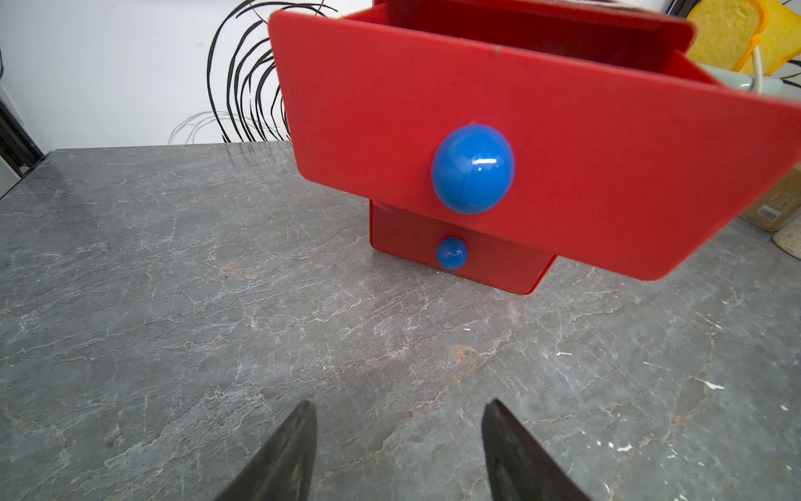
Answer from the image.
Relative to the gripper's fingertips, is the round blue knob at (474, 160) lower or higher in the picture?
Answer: Higher.
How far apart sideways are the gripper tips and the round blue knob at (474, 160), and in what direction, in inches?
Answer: Right 1.0 in.
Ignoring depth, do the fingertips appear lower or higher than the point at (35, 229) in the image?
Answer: Lower.
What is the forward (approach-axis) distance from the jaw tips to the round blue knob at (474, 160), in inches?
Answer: 1.5 in.
